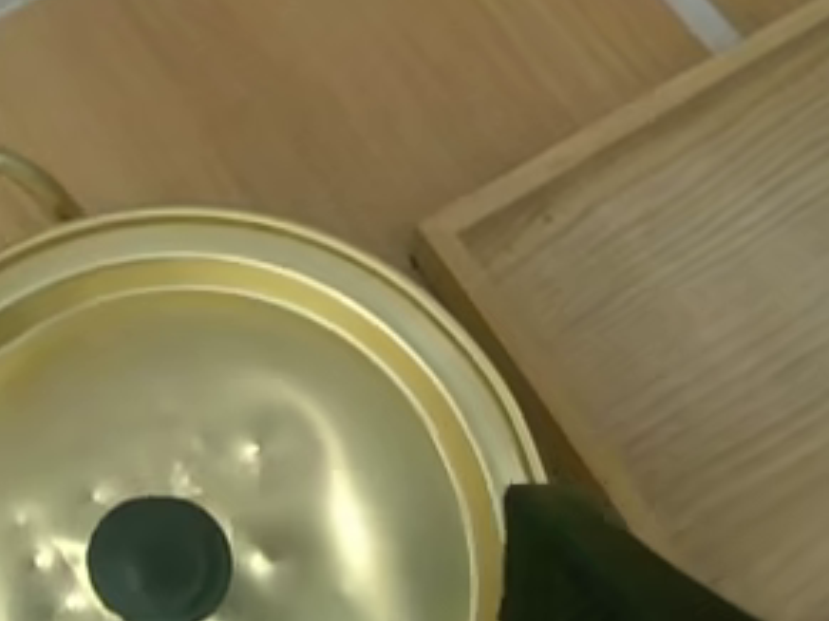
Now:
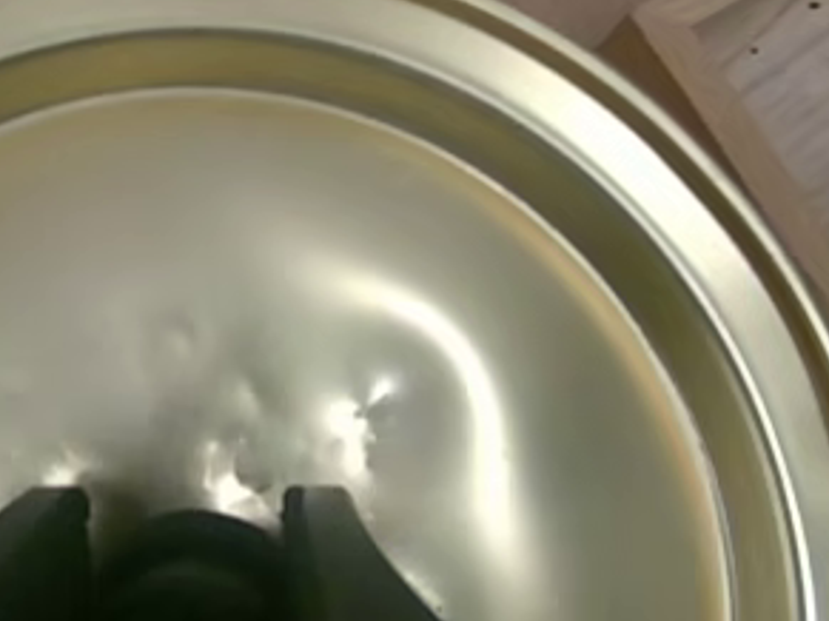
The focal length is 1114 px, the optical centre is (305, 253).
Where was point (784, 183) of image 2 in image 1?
[518, 327]
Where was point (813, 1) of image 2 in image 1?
[548, 216]
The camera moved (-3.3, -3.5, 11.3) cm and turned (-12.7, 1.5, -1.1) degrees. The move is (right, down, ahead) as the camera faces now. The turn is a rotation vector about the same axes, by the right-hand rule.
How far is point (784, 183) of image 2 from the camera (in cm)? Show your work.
Same point in image 1: (518, 327)
Lens distortion: small
Corrected for the turn = (518, 327) rotated by (12.7, -1.5, 1.1) degrees = (491, 83)
Parallax in x = 491 − 784 = -293 px
Pixels from centre = 491 − 305 = 186 px
Depth = (focal length × move right − pixels from centre × move ahead) ÷ parallax = (1114 × (-3.3) − 186 × 11.3) ÷ (-293) = (-3676.2 − 2101.8) ÷ (-293) = -5778 ÷ (-293) = 19.7 cm
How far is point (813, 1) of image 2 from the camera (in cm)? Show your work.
Same point in image 1: (548, 216)
Lens distortion: small
Corrected for the turn = (548, 216) rotated by (12.7, -1.5, 1.1) degrees = (528, -32)
Parallax in x = 528 − 813 = -285 px
Pixels from centre = 528 − 305 = 223 px
Depth = (focal length × move right − pixels from centre × move ahead) ÷ parallax = (1114 × (-3.3) − 223 × 11.3) ÷ (-285) = (-3676.2 − 2519.9) ÷ (-285) = -6196.1 ÷ (-285) = 21.7 cm
